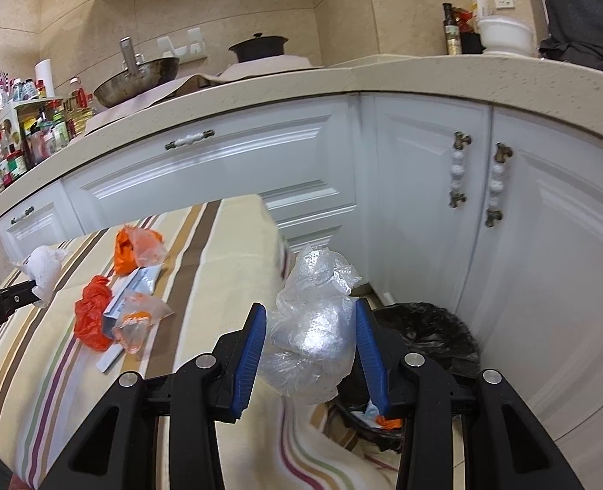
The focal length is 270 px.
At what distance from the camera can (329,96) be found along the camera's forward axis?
0.573m

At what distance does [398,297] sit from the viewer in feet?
2.353

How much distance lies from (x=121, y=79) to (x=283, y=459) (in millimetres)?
899

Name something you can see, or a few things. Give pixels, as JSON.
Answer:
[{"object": "white tube", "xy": [133, 288]}]

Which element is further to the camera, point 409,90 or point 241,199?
point 241,199

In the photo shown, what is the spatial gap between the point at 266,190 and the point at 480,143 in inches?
19.67

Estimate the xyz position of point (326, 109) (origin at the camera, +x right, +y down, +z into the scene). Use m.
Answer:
(0.060, -0.327, 0.591)

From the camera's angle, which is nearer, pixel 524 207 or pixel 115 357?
pixel 115 357

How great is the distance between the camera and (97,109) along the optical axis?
2.223 feet

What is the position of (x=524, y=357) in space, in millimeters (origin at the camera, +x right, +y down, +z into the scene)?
(337, 172, 274)

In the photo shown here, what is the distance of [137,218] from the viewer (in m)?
0.598

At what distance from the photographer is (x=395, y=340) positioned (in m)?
0.088

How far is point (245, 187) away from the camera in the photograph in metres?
0.642

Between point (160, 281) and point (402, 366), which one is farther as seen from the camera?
point (160, 281)

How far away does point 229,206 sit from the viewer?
456 millimetres

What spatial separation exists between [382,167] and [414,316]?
349 millimetres

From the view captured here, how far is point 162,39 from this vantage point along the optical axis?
70.3cm

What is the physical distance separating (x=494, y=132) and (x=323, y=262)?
1.054ft
